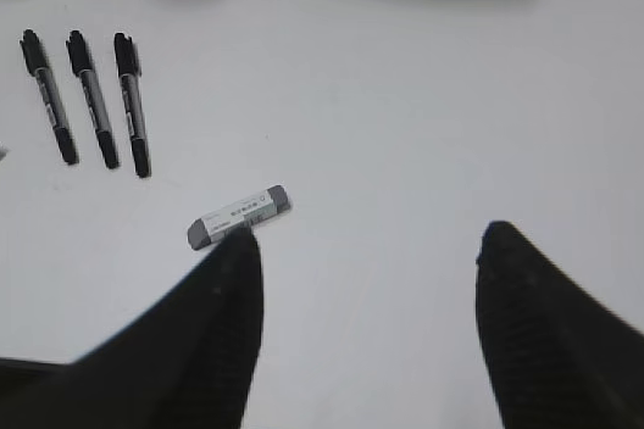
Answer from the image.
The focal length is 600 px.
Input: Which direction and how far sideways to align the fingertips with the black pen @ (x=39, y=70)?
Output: Estimate: 23.4 centimeters to the left.
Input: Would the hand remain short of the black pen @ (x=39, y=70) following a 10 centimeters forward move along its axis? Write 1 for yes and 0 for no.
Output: 1
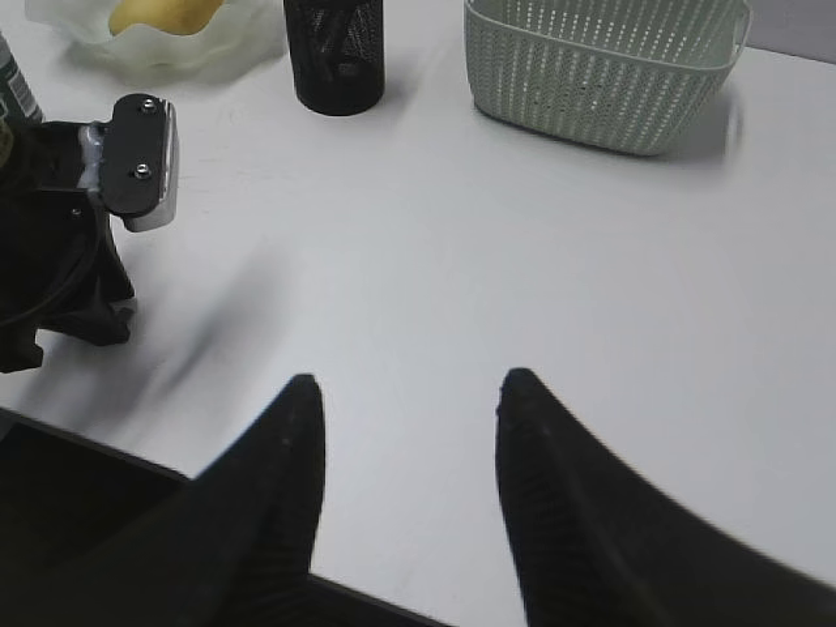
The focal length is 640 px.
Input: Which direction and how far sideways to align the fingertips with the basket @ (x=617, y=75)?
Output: Estimate: 14.9 centimeters to the right.
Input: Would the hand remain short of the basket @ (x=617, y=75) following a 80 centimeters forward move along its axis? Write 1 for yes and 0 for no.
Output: 0
